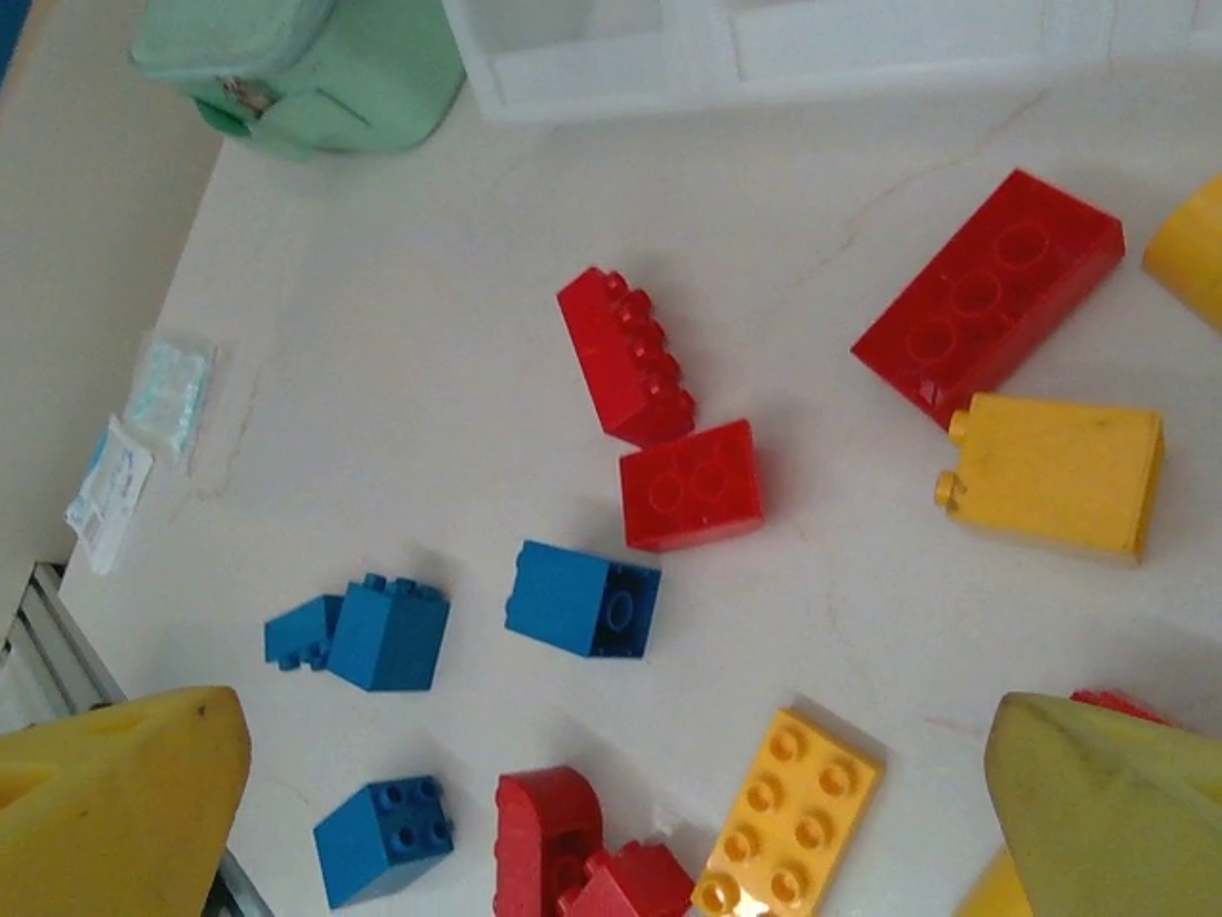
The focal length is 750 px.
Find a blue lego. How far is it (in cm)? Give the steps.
Location: (583, 602)
Edge pixels: (514, 589), (650, 620)
Size in the image = sqrt((650 - 514)**2 + (620 - 589)**2) = 139 px
Real size ~ 4.8 cm
Depth = focal length * real size / size in the image = 750 * 4.8 / 139 = 25.9 cm
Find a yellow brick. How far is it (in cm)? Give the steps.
Location: (808, 788)
Edge pixels: (733, 804), (841, 856)
Size in the image = sqrt((841 - 733)**2 + (856 - 804)**2) = 120 px
Real size ~ 3.2 cm
Depth = focal length * real size / size in the image = 750 * 3.2 / 120 = 20.0 cm
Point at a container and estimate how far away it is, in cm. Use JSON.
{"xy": [294, 77], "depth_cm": 37.1}
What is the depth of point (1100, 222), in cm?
18.3
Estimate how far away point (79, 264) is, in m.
0.585
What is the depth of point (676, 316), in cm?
28.3
